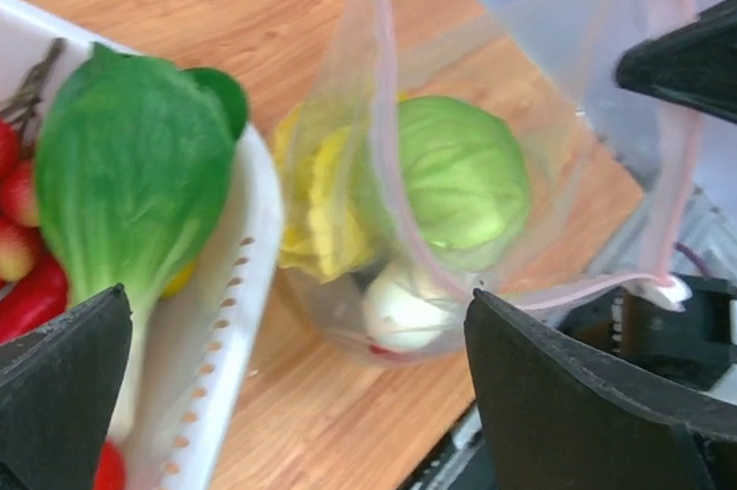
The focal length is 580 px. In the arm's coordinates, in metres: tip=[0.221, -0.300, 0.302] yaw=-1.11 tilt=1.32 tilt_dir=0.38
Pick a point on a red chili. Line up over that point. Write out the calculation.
Red chili: pixel (35, 301)
Where the gripper would land: (209, 387)
Gap right in the image ~ -0.097 m
Gap up in the image ~ 0.059 m
Image right, in the arm's axes = (cos(yaw), sin(yaw)) = (cos(-1.11), sin(-1.11)) = (0.445, -0.896)
Image up, in the arm's axes = (-sin(yaw), cos(yaw)) = (0.896, 0.445)
Move = gap right * image right + gap up * image up = -0.097 * (0.445, -0.896) + 0.059 * (0.896, 0.445) = (0.010, 0.113) m
Target = tip + move = (0.221, -0.300) + (0.010, 0.113) = (0.231, -0.187) m
Length of the move = sqrt(0.010**2 + 0.113**2) = 0.113 m
Lined up before moving (within 0.02 m)? 0.113 >= 0.02, so no
